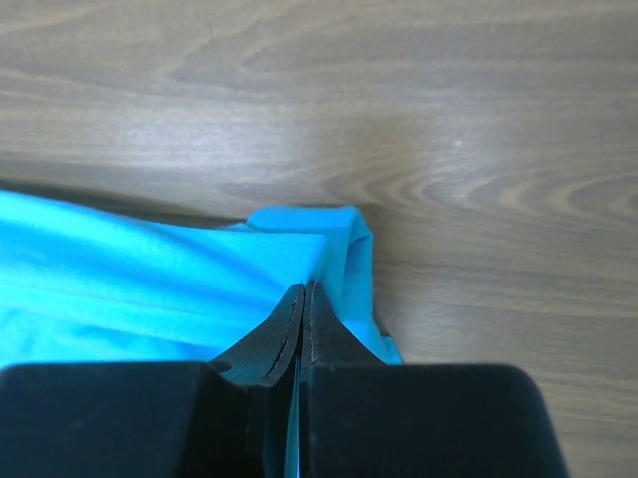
estimated depth of the spot at pixel 393,169 = 196 millimetres.
the spot at pixel 236,348 camera distance = 88 millimetres.
Distance (the spot at pixel 122,319, the spot at pixel 294,110) = 160 millimetres.
est. distance the spot at pixel 142,223 to the spot at pixel 393,169 = 142 millimetres.
estimated depth of the spot at pixel 122,319 = 236 millimetres.
Distance (the spot at pixel 236,348, the spot at pixel 391,347) = 142 millimetres.
the spot at pixel 294,110 camera depth = 199 millimetres.
distance from camera to the spot at pixel 391,347 = 214 millimetres.
